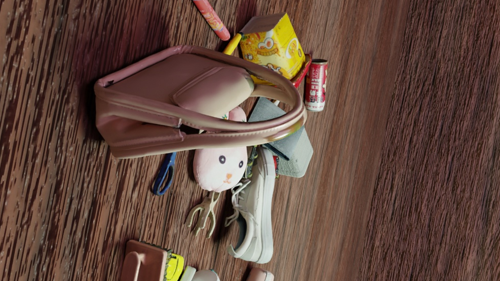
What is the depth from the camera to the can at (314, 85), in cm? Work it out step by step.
Edge pixels: (317, 59), (313, 111)
Real size across the line of sight ≈ 14.1 cm
Size in pixels = √((317 − 313)² + (111 − 59)²) = 52 px
Focal length ≈ 470 px
Distance from the camera = focal length × real size ÷ size in pixels = 470 × 14.1 ÷ 52 = 127.4 cm
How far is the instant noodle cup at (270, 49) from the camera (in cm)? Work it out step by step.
Edge pixels: (241, 28), (309, 65)
Real size across the line of sight ≈ 14.5 cm
Size in pixels = √((309 − 241)² + (65 − 28)²) = 77 px
Distance from the camera = focal length × real size ÷ size in pixels = 470 × 14.5 ÷ 77 = 88.5 cm
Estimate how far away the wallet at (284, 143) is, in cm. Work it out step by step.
Edge pixels: (251, 112), (297, 145)
Real size across the line of sight ≈ 11.6 cm
Size in pixels = √((297 − 251)² + (145 − 112)²) = 57 px
Distance from the camera = focal length × real size ÷ size in pixels = 470 × 11.6 ÷ 57 = 95.6 cm
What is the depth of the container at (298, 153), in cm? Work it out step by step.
Edge pixels: (310, 141), (278, 175)
Real size across the line of sight ≈ 10.6 cm
Size in pixels = √((310 − 278)² + (175 − 141)²) = 47 px
Distance from the camera = focal length × real size ÷ size in pixels = 470 × 10.6 ÷ 47 = 106.0 cm
